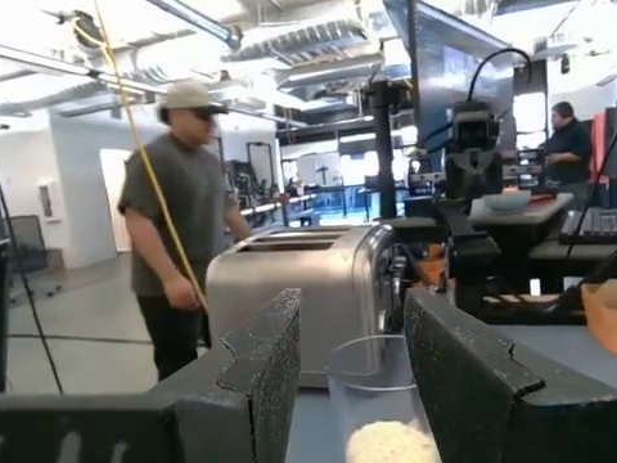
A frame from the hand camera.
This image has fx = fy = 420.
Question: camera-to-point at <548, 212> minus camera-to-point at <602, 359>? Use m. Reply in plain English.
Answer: The gap is 0.511 m.

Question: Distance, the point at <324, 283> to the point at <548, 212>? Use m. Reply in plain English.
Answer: The distance is about 0.848 m.

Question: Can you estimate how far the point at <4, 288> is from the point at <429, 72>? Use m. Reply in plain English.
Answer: Around 2.207 m, point to point.

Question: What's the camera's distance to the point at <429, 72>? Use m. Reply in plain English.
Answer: It's 1.058 m away.

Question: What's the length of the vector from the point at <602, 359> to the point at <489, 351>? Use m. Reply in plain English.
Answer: The distance is about 0.681 m.

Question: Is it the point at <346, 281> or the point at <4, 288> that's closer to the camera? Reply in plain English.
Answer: The point at <346, 281> is in front.

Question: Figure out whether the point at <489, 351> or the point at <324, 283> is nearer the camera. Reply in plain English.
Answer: The point at <489, 351>, by the look of it.

